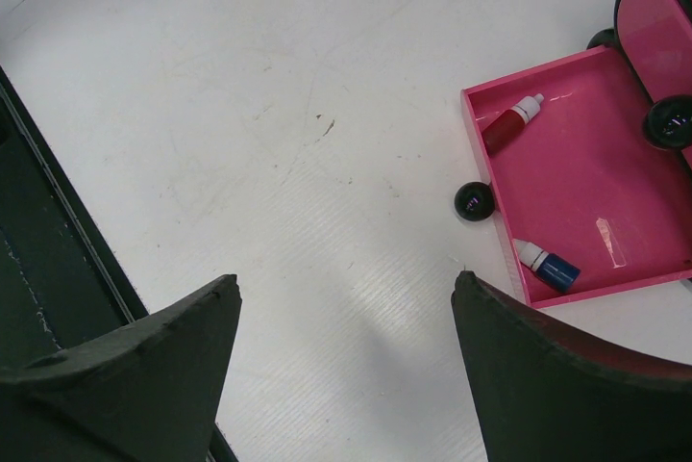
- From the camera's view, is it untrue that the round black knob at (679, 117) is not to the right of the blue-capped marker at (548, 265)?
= yes
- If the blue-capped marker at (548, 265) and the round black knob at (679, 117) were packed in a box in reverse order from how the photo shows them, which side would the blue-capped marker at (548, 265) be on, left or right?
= right
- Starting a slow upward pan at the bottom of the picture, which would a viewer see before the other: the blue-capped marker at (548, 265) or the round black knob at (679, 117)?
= the blue-capped marker
